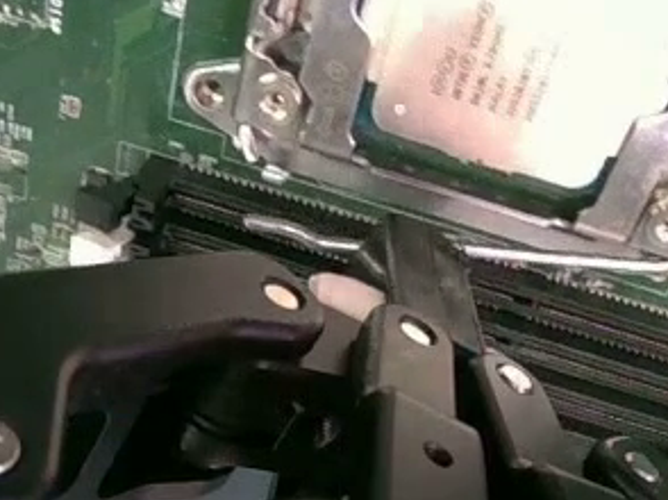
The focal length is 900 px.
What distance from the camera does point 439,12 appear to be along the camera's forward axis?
0.139 metres

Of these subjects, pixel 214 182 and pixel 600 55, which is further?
pixel 214 182

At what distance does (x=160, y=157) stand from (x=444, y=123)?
0.182 feet

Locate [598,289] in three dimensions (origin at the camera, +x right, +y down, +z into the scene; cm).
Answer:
(5.0, 0.8, 17.0)

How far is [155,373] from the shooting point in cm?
9.7

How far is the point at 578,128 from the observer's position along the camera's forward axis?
0.475ft

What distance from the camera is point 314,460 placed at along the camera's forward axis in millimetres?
112

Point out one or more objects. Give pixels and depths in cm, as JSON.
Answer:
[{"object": "cpu", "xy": [532, 30], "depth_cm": 13.7}]

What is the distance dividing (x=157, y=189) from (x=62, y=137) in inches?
0.99

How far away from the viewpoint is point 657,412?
0.587 ft

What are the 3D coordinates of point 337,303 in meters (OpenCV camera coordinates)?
(0.001, 0.008, 0.130)

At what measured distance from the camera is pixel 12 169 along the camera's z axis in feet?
0.591

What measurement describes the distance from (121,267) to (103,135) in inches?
2.95

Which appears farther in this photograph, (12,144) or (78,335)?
(12,144)

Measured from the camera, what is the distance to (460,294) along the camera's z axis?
0.483ft

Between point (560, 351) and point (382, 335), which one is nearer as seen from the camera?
point (382, 335)

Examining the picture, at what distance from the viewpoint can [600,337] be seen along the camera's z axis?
0.173 meters

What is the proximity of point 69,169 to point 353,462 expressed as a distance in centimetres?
10.5
